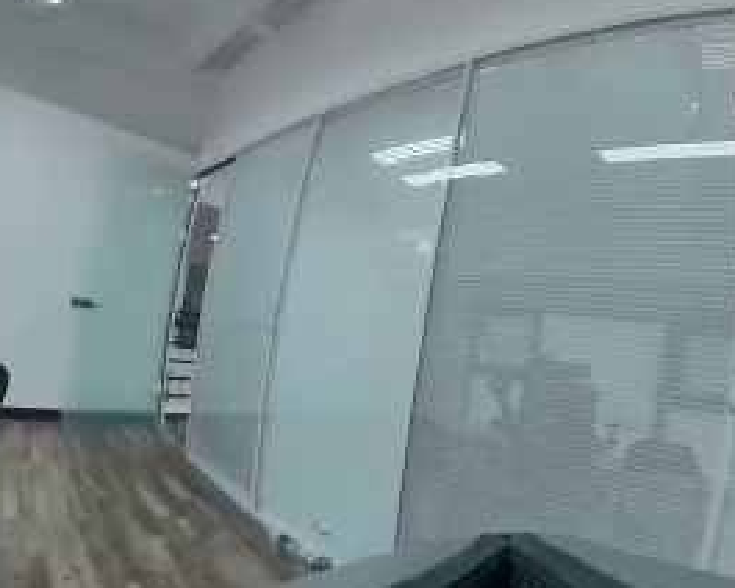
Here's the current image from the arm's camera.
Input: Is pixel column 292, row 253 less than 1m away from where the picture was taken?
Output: nope
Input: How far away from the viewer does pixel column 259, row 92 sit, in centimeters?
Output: 350.0
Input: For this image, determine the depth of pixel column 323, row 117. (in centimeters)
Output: 261.6
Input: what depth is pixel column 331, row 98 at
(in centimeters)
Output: 259.0
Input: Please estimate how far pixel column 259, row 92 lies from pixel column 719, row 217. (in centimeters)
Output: 351.7
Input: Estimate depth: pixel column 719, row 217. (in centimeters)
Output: 91.0
